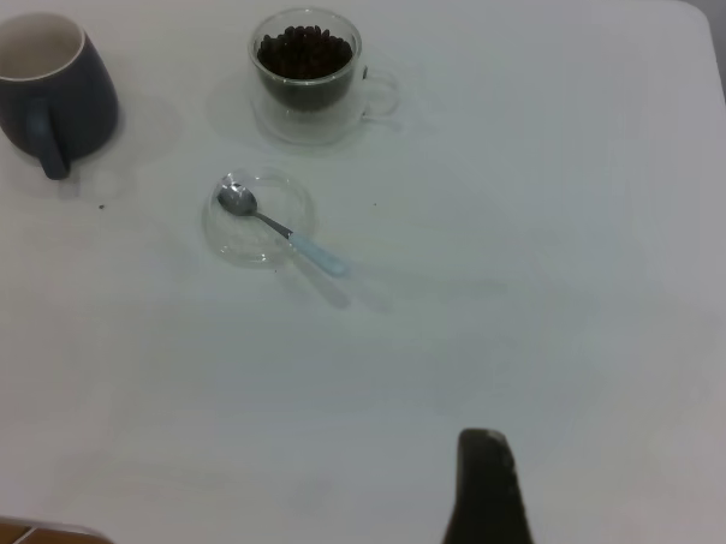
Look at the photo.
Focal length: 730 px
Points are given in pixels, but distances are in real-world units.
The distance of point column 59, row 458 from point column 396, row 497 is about 8.5 inches.
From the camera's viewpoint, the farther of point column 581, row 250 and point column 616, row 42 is point column 616, row 42.
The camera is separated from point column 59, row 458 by 18.5 inches.
